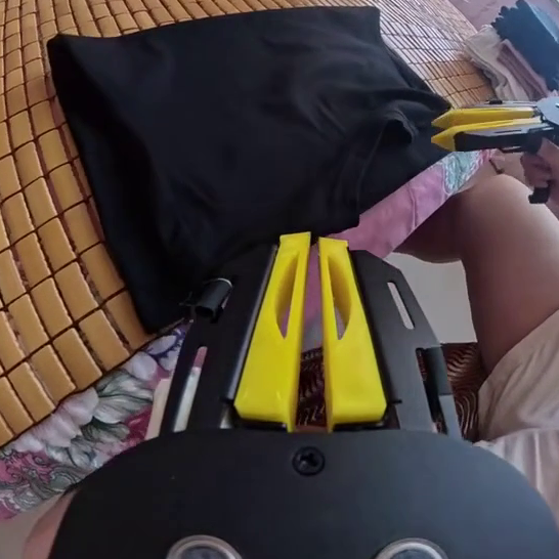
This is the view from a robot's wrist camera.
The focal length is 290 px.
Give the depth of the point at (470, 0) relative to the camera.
Around 88.6 centimetres
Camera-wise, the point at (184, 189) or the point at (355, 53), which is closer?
The point at (184, 189)
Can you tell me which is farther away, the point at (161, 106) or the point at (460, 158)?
The point at (460, 158)
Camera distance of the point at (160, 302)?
Around 22.5 centimetres
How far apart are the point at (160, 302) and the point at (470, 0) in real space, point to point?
Around 210.0 centimetres
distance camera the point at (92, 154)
Around 22.0 centimetres
